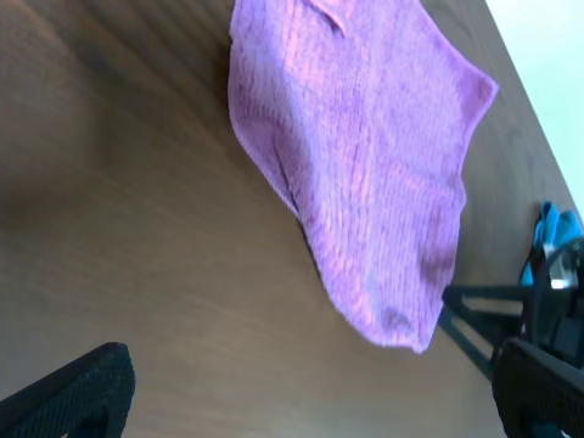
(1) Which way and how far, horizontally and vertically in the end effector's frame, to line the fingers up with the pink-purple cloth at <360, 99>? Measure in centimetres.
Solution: The gripper should go 3.8 centimetres right and 2.6 centimetres up.
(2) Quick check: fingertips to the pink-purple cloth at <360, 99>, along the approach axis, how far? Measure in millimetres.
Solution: Approximately 214 millimetres.
